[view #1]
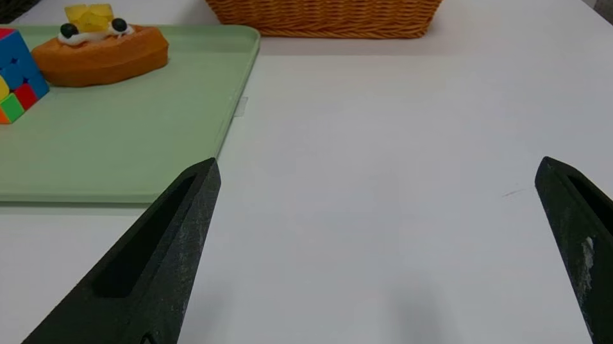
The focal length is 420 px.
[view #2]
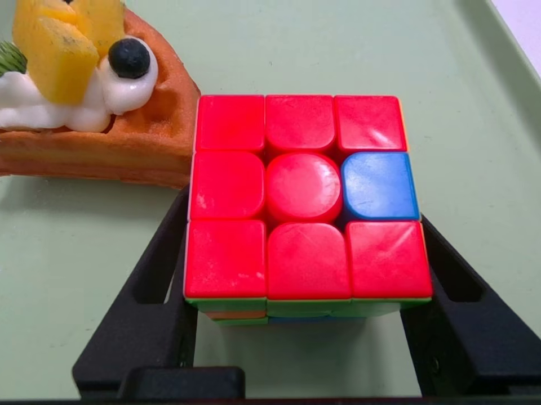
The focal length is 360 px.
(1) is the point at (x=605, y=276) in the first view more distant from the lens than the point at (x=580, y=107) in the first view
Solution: nope
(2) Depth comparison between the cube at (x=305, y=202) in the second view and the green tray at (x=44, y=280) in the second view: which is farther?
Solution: the green tray
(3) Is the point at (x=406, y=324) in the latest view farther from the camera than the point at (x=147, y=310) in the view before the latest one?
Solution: yep
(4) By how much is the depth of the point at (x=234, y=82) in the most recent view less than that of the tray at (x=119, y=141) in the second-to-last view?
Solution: 0.141 m
